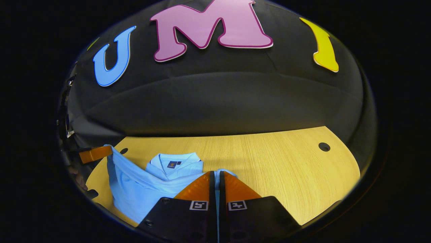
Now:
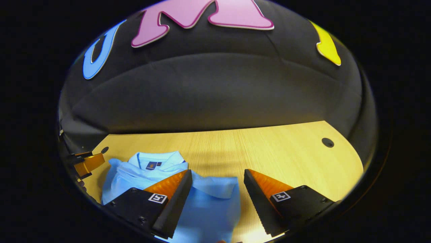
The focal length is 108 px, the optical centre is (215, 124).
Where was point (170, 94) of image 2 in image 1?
[188, 105]
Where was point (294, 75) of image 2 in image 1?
[292, 87]
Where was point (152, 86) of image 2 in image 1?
[172, 98]
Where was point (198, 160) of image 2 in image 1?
[211, 160]
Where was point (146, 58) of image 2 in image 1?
[166, 73]
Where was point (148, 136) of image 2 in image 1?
[165, 139]
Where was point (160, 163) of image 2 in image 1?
[180, 162]
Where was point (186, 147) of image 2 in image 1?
[201, 150]
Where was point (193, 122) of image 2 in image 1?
[207, 128]
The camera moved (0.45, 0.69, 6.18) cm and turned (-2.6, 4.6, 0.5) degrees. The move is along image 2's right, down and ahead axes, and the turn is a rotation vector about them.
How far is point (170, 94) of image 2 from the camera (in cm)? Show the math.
In image 1: (188, 105)
Lens distortion: too large to triangulate
Estimated depth ≈ 25.2 cm
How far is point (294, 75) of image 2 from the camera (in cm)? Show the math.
In image 1: (292, 87)
Lens distortion: too large to triangulate
Estimated depth ≈ 19.9 cm
